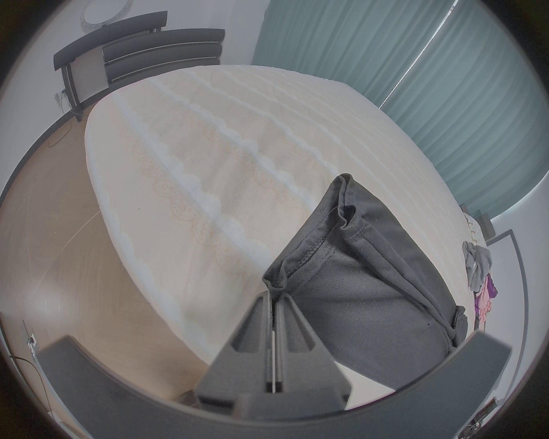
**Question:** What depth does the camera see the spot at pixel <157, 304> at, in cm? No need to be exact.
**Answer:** 8 centimeters

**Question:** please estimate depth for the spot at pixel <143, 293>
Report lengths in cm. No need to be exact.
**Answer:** 8 centimeters

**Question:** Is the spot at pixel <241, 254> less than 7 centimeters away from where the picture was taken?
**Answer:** no

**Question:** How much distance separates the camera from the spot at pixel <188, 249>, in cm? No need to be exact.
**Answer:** 10 centimeters

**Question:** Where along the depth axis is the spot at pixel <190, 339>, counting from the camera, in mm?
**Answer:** 79 millimeters

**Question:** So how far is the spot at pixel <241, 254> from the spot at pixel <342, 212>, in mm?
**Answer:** 109 millimeters

